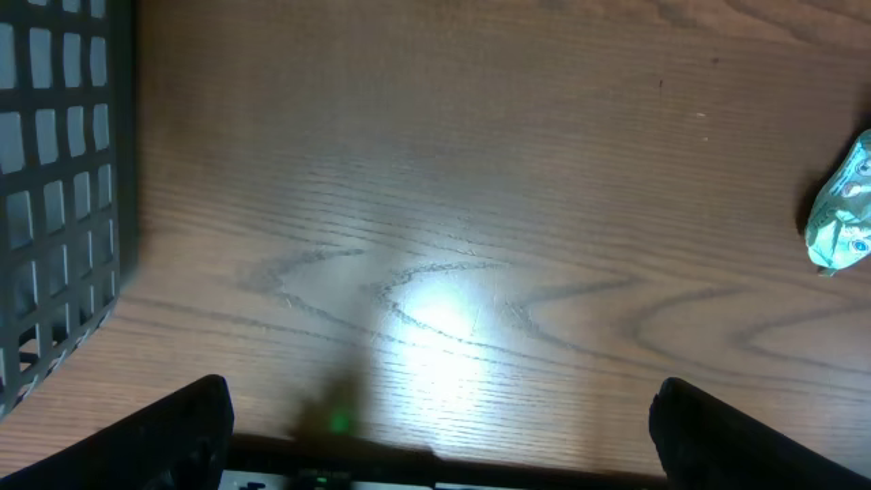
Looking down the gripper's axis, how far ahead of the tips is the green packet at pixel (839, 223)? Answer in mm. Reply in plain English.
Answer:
Only counting the approach direction, the green packet at pixel (839, 223) is forward of the fingertip plane by 206 millimetres.
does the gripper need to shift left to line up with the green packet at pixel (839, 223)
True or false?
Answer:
false
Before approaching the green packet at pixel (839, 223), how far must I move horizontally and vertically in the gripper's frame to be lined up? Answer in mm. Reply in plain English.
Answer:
The alignment correction needed for the green packet at pixel (839, 223) in the end effector's frame is 275 millimetres to the right and 46 millimetres down.
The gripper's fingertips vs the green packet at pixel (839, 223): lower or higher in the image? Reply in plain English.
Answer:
The gripper's fingertips are lower in the image.
